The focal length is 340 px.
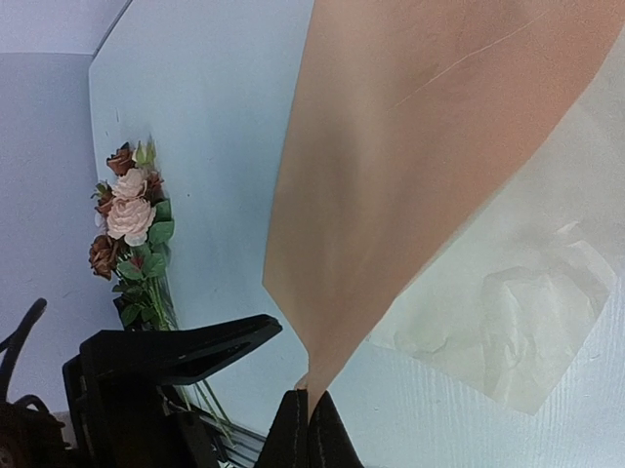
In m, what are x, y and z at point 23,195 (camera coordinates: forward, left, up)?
(0.492, 0.546, 0.076)

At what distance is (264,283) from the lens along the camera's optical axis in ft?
1.087

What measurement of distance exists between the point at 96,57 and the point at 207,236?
0.529 metres

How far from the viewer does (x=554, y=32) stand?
0.138 meters

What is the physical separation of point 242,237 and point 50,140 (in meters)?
0.543

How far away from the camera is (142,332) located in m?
0.128

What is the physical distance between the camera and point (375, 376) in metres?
0.270

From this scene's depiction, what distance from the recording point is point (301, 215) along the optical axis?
286 millimetres

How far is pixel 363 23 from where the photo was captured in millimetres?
215

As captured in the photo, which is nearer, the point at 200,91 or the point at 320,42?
the point at 320,42

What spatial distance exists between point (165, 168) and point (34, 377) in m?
0.490

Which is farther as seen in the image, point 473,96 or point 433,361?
point 433,361

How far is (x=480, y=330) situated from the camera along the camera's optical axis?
206mm

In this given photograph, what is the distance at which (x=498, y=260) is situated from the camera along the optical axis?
19.3cm

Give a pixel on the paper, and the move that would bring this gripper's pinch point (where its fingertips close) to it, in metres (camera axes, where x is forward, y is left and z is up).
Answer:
[391,175], offset (0.137, -0.058, 0.093)

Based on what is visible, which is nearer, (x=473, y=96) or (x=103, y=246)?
(x=473, y=96)

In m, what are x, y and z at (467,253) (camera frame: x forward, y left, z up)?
(0.205, -0.107, -0.012)
